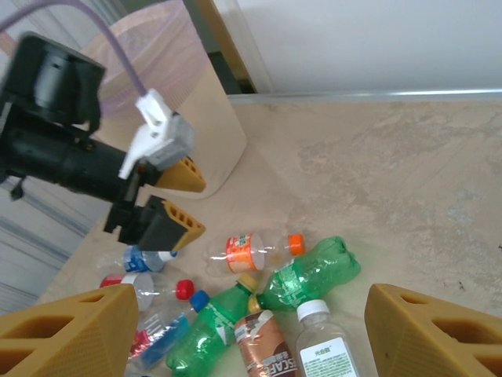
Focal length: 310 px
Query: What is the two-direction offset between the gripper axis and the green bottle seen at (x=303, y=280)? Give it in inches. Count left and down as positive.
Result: (-2.6, 8.4)
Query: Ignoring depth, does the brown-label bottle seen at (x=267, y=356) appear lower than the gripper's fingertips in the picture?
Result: yes
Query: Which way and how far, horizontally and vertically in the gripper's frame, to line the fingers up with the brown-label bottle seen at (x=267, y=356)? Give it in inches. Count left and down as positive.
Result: (-0.7, 10.4)
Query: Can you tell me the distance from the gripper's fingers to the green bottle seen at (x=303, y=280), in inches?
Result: 12.7
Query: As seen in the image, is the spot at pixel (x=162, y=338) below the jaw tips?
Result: yes
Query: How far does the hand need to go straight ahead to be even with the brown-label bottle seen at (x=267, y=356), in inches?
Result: 6.3
